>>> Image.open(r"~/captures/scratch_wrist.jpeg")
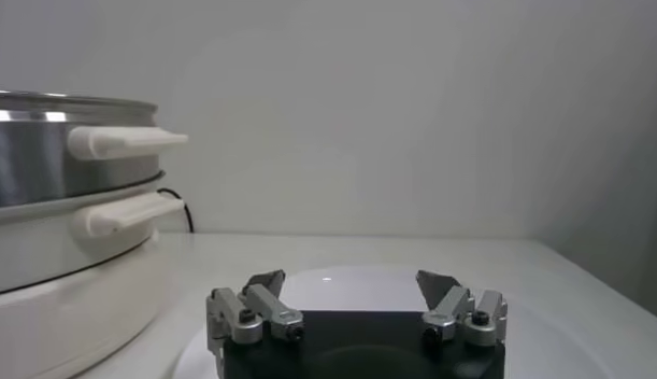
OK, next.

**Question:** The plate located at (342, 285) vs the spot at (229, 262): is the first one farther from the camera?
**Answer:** Nope.

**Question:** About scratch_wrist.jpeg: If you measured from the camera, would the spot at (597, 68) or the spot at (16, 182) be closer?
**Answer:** The spot at (16, 182).

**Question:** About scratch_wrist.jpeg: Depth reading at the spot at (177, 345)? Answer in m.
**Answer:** 0.326 meters.

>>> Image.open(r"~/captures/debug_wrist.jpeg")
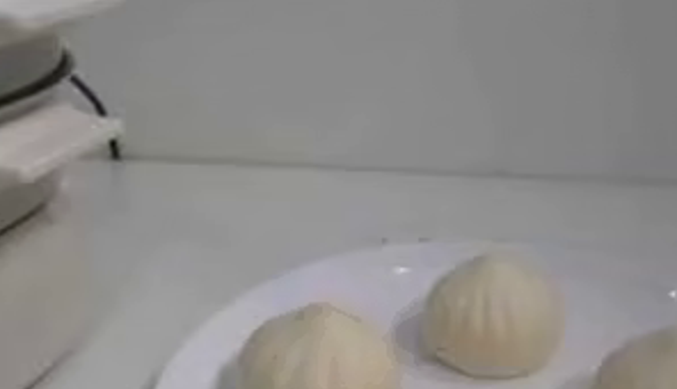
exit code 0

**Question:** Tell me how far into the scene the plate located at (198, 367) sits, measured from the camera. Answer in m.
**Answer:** 0.365 meters.

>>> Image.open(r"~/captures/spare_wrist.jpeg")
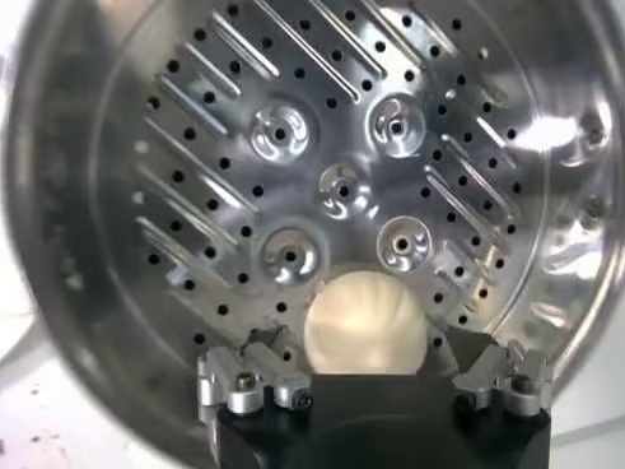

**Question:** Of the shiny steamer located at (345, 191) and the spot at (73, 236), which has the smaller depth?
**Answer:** The spot at (73, 236).

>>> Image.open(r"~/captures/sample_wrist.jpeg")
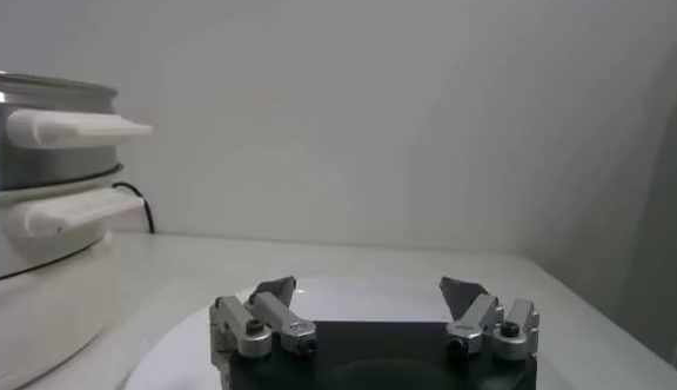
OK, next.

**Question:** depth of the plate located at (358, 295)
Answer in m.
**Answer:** 0.424 meters.

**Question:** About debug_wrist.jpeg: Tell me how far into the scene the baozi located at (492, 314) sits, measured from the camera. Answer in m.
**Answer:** 0.373 meters.

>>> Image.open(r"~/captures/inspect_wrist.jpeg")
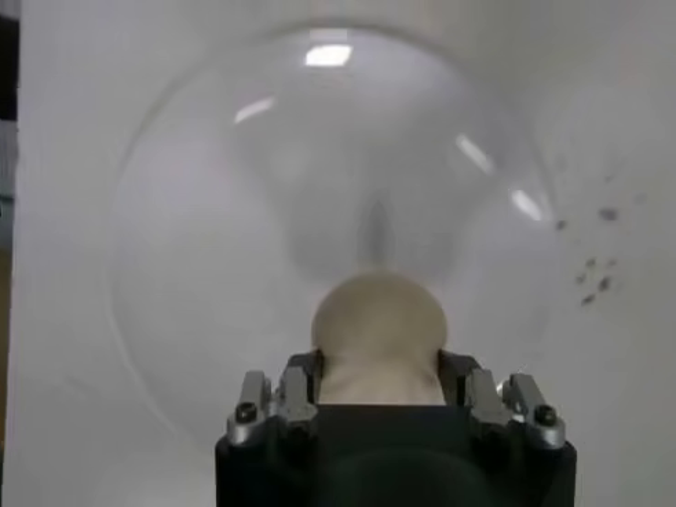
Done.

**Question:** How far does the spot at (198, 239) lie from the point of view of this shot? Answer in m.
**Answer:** 0.324 meters.

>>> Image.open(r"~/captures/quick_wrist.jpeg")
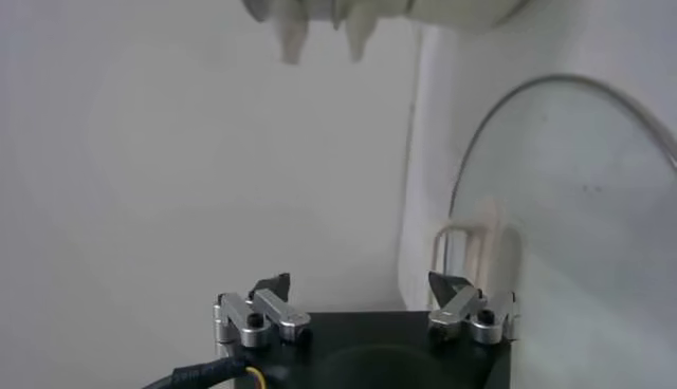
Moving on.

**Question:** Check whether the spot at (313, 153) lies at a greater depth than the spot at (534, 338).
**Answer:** Yep.

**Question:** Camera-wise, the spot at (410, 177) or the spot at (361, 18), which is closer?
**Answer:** The spot at (361, 18).

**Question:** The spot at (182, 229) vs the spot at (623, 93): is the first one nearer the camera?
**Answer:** Nope.

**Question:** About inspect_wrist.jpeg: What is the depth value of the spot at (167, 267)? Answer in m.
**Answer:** 0.323 meters.

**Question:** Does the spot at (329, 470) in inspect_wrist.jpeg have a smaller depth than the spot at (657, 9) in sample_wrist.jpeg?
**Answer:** Yep.

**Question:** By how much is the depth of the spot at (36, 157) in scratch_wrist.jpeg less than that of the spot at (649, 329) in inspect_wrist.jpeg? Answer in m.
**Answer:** 0.109 meters.

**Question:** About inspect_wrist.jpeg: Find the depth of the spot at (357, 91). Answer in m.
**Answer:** 0.317 meters.

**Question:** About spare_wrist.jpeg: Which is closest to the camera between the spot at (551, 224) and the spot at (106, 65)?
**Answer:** The spot at (106, 65).

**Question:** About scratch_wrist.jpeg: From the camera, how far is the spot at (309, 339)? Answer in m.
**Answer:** 0.142 meters.

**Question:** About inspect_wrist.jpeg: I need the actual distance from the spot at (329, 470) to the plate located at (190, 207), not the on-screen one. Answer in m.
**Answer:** 0.237 meters.

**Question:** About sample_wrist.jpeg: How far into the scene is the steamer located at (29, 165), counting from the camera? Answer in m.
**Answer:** 0.254 meters.

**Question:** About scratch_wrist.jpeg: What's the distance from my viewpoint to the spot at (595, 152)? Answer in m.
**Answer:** 0.569 meters.

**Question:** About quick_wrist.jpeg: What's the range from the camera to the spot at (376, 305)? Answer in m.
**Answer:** 0.711 meters.

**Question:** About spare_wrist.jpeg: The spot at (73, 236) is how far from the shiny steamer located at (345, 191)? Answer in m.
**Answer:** 0.148 meters.

